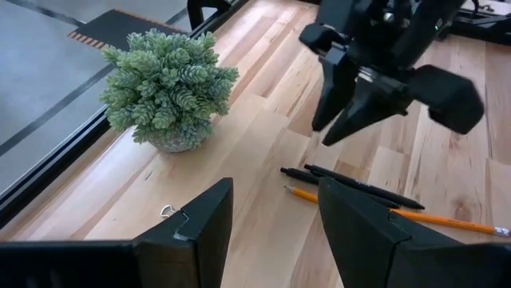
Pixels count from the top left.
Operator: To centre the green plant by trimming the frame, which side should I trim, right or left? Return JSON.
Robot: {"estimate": "right"}
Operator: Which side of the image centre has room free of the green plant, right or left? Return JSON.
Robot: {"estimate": "right"}
